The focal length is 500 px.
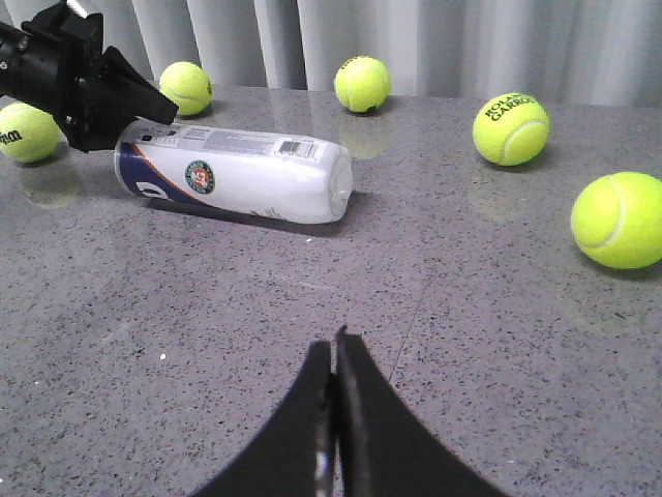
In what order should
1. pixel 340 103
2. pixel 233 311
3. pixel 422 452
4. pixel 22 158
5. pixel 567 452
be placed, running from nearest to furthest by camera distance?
pixel 422 452 < pixel 567 452 < pixel 233 311 < pixel 22 158 < pixel 340 103

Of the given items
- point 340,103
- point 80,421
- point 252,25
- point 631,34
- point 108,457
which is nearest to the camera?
point 108,457

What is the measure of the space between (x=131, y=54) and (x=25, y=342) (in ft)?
2.000

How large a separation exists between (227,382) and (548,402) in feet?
0.584

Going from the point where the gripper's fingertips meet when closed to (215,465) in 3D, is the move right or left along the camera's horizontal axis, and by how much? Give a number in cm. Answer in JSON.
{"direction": "left", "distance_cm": 6.1}

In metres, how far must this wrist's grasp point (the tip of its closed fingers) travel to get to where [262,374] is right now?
0.196

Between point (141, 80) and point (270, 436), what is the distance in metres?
0.427

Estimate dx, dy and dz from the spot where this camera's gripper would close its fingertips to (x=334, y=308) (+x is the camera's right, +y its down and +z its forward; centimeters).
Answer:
(-0.1, 1.6, 22.4)

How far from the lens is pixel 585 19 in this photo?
0.546 meters

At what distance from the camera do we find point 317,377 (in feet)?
0.309

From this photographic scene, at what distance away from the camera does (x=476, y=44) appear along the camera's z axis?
0.607 meters

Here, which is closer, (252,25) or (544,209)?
(544,209)

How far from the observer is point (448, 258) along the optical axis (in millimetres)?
373

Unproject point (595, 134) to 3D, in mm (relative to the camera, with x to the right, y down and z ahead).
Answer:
(260, -103, 511)

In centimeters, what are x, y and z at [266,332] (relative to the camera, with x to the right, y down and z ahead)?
(-4.5, 6.2, 32.9)

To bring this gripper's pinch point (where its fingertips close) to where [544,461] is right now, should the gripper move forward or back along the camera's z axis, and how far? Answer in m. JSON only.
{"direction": "forward", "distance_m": 0.124}

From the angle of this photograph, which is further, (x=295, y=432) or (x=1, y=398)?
(x=1, y=398)

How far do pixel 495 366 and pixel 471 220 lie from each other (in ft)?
0.492

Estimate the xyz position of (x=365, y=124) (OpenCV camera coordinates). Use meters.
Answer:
(0.036, -0.132, 0.595)

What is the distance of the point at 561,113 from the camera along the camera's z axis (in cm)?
56.0

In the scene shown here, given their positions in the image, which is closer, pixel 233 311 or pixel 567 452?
pixel 567 452

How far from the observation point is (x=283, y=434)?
0.252 ft

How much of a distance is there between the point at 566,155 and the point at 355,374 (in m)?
0.452

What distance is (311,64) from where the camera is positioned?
0.696 meters

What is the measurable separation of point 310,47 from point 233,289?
43.1cm

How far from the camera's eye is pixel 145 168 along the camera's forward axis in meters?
0.442

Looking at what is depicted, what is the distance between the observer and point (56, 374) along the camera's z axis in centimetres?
31.9
